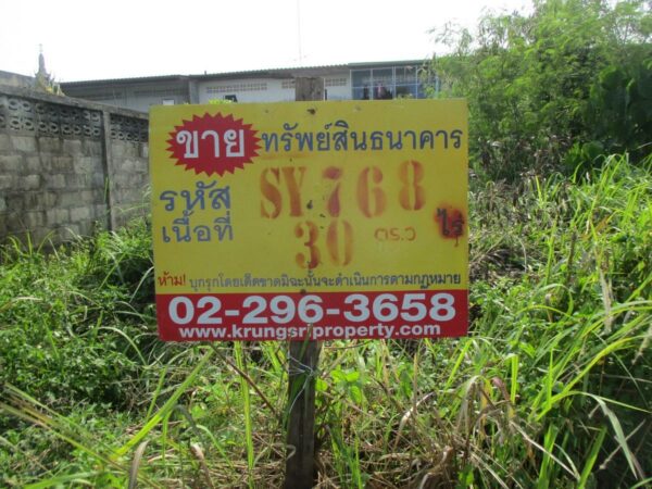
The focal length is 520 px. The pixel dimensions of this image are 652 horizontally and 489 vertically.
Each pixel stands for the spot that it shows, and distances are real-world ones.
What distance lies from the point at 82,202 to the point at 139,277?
2.31 metres

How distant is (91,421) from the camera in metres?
2.08

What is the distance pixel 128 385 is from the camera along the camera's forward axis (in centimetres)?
261

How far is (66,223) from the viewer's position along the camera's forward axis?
518 centimetres

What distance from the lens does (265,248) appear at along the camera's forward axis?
169cm

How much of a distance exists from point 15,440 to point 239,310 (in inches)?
41.6

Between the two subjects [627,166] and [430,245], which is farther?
[627,166]

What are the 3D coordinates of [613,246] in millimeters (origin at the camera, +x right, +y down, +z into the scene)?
(1277, 7, 2293)

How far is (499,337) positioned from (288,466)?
43.2 inches

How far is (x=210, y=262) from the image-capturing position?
1.70m

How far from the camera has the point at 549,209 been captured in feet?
10.9

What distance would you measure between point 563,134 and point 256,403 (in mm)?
4595

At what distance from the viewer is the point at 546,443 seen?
156 cm

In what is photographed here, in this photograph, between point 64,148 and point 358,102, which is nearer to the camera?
point 358,102

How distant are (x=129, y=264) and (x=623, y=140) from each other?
4250 mm

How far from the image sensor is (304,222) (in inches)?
65.9

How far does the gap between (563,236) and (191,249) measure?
191 cm

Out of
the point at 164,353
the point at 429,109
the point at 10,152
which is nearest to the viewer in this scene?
the point at 429,109

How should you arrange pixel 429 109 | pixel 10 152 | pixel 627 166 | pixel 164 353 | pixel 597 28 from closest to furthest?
pixel 429 109 → pixel 164 353 → pixel 627 166 → pixel 10 152 → pixel 597 28

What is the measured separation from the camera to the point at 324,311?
1.69 meters

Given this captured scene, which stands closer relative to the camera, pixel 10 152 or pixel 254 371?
pixel 254 371

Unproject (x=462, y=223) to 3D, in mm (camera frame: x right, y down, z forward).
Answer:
(438, -68, 1658)

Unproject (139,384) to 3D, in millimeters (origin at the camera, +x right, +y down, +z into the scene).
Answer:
(-945, 708, 2617)
